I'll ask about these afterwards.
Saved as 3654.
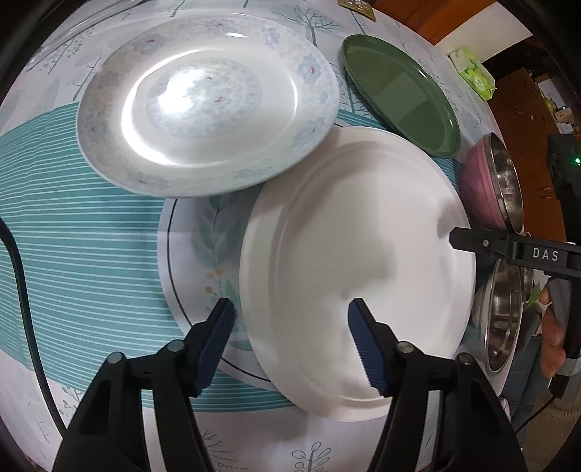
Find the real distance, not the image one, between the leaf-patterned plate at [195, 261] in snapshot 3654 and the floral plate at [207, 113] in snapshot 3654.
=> approx 100 mm
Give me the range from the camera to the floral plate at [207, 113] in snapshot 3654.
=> That's 125 mm.
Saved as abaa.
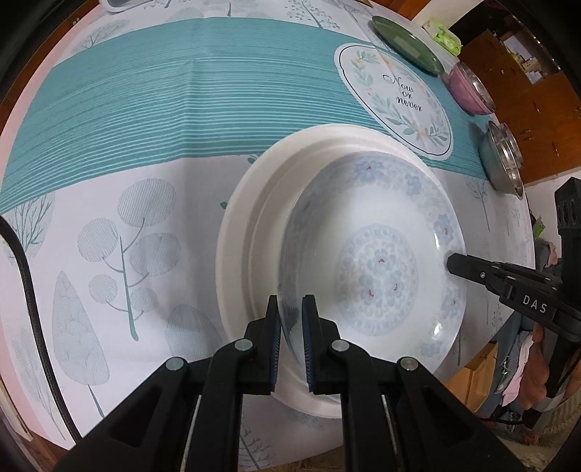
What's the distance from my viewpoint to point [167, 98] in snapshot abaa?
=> The camera is 133 mm from point [167, 98] in snapshot abaa.
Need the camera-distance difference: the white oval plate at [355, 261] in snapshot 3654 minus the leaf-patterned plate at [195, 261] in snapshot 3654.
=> The gap is 33 mm.
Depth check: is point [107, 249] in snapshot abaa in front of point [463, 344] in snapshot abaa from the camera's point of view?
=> Yes.
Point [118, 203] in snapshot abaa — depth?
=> About 117 mm from the camera.
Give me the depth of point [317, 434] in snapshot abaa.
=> The depth is 135 mm.
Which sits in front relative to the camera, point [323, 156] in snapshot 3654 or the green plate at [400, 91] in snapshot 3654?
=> Pretty sure it's point [323, 156] in snapshot 3654.
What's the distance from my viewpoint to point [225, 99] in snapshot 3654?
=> Around 130 mm.
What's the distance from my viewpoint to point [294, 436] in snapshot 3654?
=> It's roughly 128 mm from the lens.
